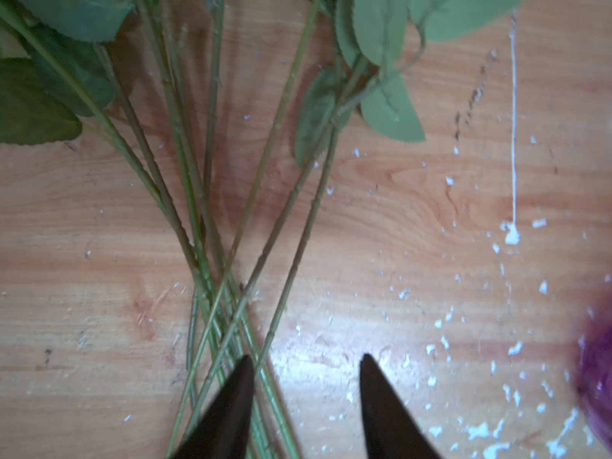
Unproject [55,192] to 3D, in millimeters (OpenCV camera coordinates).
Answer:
(-144, -20, 146)

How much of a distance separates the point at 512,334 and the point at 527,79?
0.163 meters

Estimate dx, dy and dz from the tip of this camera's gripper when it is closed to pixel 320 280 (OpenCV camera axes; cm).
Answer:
(1.1, -1.7, 7.1)

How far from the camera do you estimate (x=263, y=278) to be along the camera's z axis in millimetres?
163

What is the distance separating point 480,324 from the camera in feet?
0.596

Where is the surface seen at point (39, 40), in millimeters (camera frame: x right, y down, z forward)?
(-123, -81, 115)

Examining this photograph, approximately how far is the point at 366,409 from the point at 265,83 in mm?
156

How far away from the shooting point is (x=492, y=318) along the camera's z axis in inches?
7.16

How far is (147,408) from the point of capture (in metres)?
0.166

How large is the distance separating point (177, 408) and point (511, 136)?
273 millimetres

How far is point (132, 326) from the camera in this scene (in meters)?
0.159

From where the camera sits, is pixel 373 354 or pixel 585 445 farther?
pixel 585 445

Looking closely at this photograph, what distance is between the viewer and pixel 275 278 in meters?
0.164

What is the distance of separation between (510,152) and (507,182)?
0.062ft

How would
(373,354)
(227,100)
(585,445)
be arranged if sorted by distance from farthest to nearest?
(585,445)
(373,354)
(227,100)

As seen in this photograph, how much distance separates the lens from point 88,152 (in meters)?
0.146

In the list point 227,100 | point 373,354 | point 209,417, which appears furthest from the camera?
point 373,354

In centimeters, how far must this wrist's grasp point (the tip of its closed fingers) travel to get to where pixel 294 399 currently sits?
9.8

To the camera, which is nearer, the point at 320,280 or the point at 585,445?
the point at 320,280

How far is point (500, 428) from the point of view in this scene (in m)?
0.192

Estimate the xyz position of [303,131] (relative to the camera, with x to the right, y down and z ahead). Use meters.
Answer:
(-0.002, -0.055, 0.154)

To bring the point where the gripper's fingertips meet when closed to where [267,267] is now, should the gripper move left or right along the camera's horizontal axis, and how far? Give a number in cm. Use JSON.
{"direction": "left", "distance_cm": 2.3}

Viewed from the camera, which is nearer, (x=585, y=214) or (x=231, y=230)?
(x=231, y=230)

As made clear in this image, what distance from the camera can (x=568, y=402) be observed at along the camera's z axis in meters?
0.196

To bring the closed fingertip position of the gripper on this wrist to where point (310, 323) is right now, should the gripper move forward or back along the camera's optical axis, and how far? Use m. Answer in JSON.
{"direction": "forward", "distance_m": 0.074}

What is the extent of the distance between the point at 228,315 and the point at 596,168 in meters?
0.264

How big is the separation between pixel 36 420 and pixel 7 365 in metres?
0.036
